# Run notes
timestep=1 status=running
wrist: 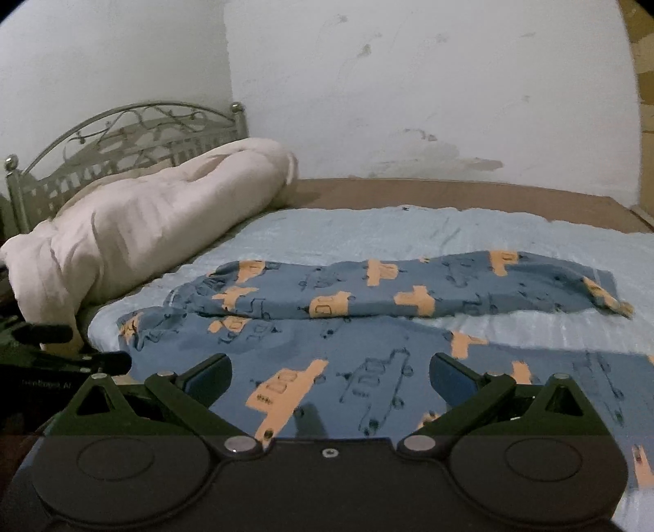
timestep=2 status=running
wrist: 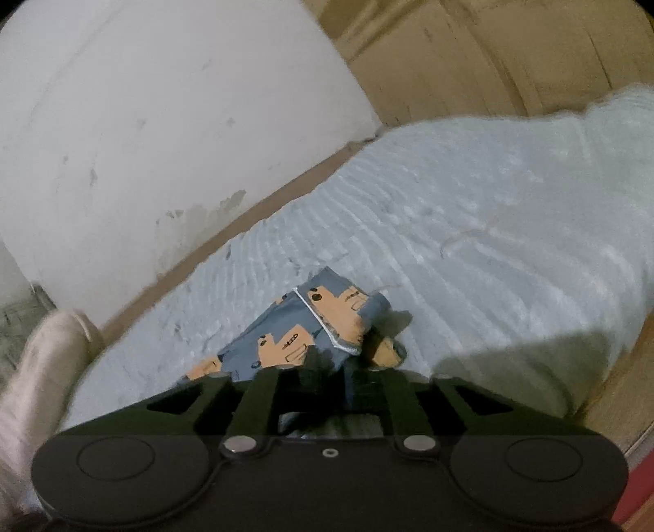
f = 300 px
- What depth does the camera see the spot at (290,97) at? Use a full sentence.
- From where the picture was taken, the spot at (290,97) is about 124.5 centimetres away.
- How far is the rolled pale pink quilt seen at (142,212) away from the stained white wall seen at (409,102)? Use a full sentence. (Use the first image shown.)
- The distance of the rolled pale pink quilt seen at (142,212) from the stained white wall seen at (409,102) is about 129.9 centimetres.
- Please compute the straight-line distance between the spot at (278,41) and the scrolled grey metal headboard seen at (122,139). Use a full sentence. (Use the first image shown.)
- The distance from the spot at (278,41) to the scrolled grey metal headboard seen at (122,139) is 106.5 centimetres.
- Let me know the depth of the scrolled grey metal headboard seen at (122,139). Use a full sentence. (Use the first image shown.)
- In camera coordinates, the scrolled grey metal headboard seen at (122,139) has a depth of 116.4 centimetres.
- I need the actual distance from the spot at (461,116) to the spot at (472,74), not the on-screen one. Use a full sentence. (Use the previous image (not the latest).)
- distance from the spot at (461,116) to the spot at (472,74) is roughly 22.3 centimetres
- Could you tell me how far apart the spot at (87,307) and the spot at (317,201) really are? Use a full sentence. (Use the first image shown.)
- The spot at (87,307) and the spot at (317,201) sit about 91.8 centimetres from each other.
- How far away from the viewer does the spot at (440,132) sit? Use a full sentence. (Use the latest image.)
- The depth of the spot at (440,132) is 40.2 centimetres.
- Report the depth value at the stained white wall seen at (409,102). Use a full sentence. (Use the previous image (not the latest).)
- From the lens, the stained white wall seen at (409,102) is about 128.0 centimetres away.
